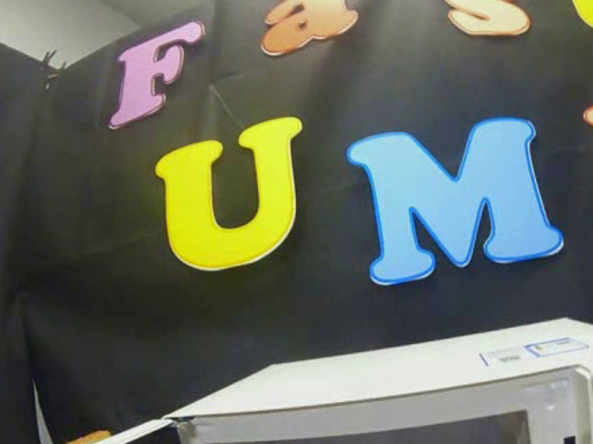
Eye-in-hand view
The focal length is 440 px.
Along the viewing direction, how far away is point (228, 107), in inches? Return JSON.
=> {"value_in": 36}
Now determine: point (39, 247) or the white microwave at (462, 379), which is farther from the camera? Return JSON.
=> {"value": "point (39, 247)"}
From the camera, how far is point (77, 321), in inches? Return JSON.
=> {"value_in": 35}
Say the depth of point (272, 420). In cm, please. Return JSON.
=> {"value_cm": 29}
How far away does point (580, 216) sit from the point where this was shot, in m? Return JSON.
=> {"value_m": 0.64}
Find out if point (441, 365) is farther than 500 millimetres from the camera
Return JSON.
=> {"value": false}
